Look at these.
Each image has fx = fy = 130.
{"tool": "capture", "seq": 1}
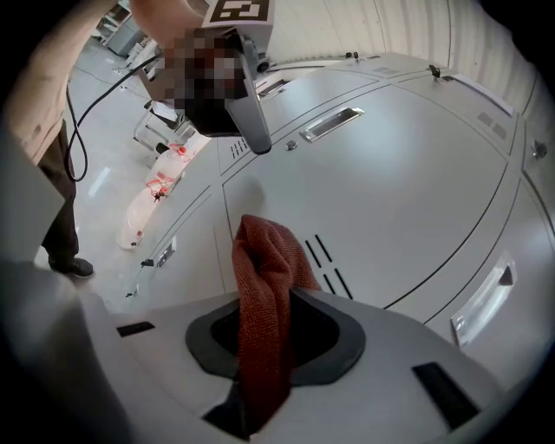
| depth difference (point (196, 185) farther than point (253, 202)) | 121 millimetres |
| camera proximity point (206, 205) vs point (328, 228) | point (328, 228) |
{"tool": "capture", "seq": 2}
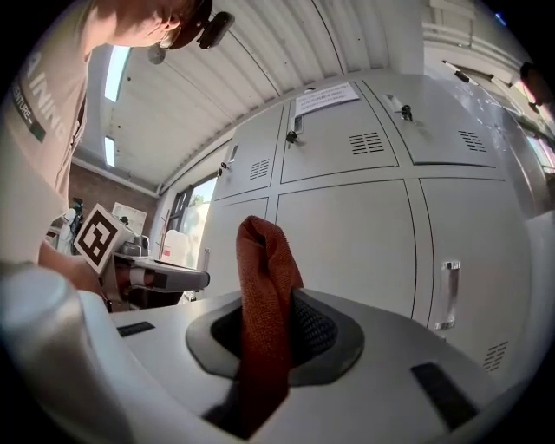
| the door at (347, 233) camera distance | 211 millimetres |
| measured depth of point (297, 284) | 103 millimetres |
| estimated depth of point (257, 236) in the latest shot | 114 millimetres |
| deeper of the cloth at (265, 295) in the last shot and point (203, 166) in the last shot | point (203, 166) in the last shot |
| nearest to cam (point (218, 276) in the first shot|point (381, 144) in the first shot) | point (381, 144) in the first shot |
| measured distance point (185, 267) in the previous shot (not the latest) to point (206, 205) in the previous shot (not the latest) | 128 millimetres |
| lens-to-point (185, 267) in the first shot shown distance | 214 millimetres |
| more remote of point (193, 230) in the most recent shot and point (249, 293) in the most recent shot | point (193, 230) in the most recent shot |
